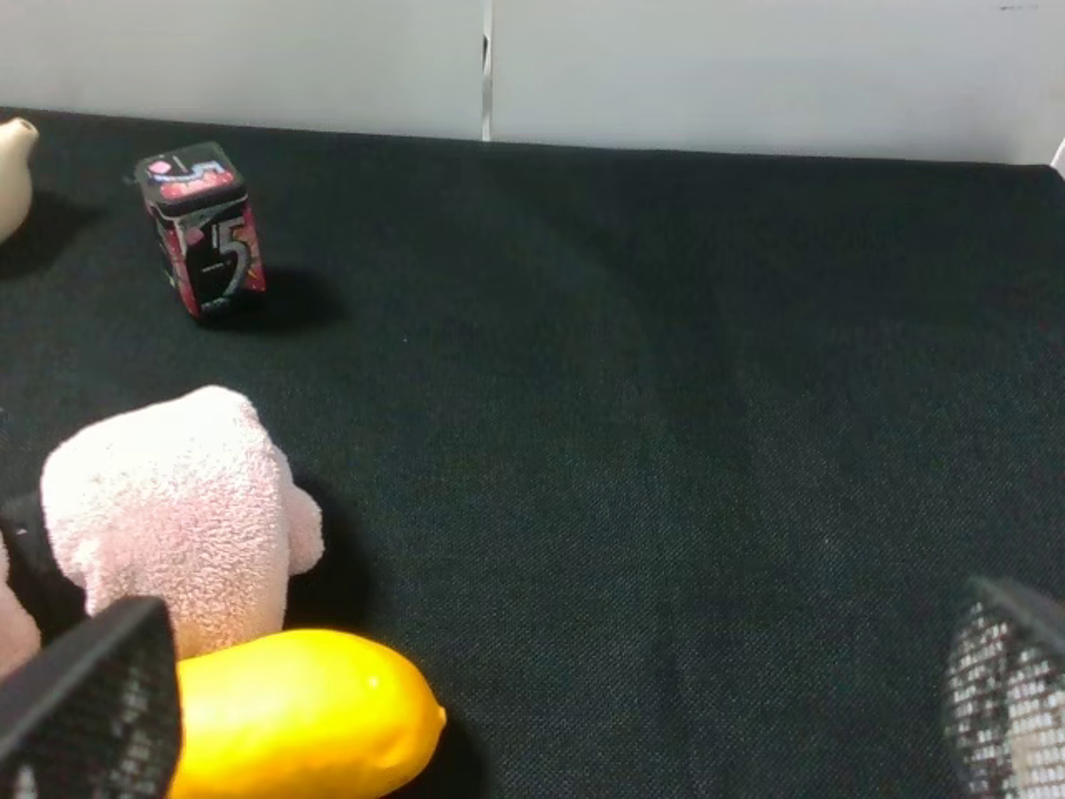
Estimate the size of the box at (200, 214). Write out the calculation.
True size ≈ 8.2 cm
Edges: (180, 150), (231, 309)
Apparent size = √((231 - 180)² + (309 - 150)²) = 167 px
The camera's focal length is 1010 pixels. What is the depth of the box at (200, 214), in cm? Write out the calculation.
Depth = focal length · true size / apparent size = 1010 · 8.2 / 167 = 49.6 cm
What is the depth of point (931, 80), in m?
0.655
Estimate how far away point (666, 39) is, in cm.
63.3
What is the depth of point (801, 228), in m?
0.614
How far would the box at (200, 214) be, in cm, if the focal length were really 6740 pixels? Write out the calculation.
Depth = focal length · true size / apparent size = 6740 · 8.2 / 167 = 330.9 cm
